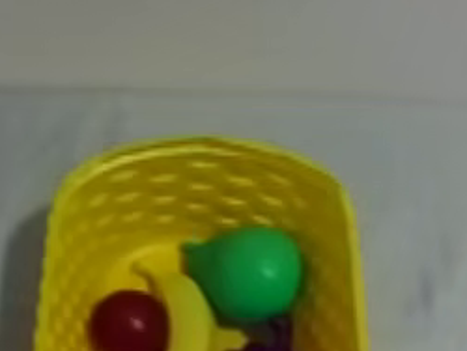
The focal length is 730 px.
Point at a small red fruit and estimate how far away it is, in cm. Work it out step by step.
Pixel: (129, 312)
Edge pixels: (90, 325), (167, 325)
Size in the image = 167 − 90 = 77 px
Real size ≈ 5.1 cm
Distance from the camera = focal length × real size / size in the image = 730 × 5.1 / 77 = 48.4 cm
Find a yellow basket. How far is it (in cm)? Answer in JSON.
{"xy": [169, 191], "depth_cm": 49.9}
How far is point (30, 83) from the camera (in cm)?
62.7
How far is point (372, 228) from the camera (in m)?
0.56
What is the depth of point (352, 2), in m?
0.54
